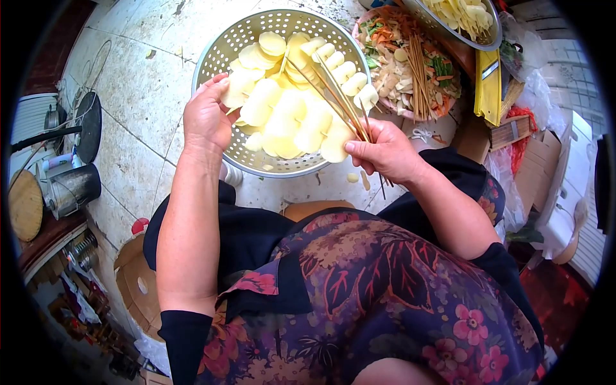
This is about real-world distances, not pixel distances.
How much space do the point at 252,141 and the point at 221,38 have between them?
0.755 feet

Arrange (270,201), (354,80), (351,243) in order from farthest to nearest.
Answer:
(270,201) → (354,80) → (351,243)

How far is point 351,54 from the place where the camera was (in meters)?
0.334

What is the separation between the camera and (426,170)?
0.781ft

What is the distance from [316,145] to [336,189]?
0.462m

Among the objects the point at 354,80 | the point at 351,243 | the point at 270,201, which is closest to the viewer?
the point at 351,243

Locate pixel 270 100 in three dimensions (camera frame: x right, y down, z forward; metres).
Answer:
(-0.055, -0.117, 0.255)

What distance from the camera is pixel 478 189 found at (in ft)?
0.829

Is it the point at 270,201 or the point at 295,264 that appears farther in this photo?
the point at 270,201

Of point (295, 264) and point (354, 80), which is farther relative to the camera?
point (354, 80)

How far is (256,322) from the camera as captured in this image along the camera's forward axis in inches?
6.45

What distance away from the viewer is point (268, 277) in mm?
204

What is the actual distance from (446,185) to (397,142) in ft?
0.323

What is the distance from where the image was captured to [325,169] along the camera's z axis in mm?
701

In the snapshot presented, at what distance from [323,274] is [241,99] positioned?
0.255 metres

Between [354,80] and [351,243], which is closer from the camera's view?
[351,243]

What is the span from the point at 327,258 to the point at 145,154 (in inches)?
34.98

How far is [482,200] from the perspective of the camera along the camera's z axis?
24.5 centimetres

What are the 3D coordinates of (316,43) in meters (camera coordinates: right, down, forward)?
(0.012, -0.287, 0.327)

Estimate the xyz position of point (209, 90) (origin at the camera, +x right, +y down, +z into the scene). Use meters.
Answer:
(-0.133, -0.124, 0.214)

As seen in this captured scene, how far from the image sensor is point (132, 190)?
67.7cm

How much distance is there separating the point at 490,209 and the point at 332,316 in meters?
0.315

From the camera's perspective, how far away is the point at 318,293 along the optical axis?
179 mm
